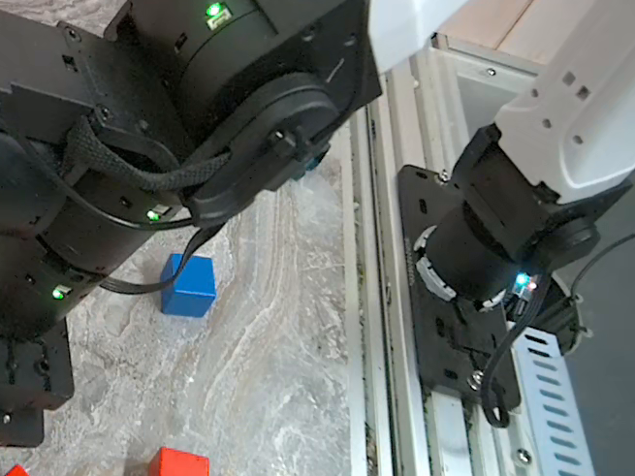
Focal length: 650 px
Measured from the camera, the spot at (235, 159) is 217 mm away.
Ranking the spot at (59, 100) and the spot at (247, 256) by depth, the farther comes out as the spot at (247, 256).
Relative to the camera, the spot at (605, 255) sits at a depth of 687 mm.
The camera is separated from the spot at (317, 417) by 467 mm.
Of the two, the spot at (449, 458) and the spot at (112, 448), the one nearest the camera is the spot at (112, 448).
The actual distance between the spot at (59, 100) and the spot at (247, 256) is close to 340 mm.
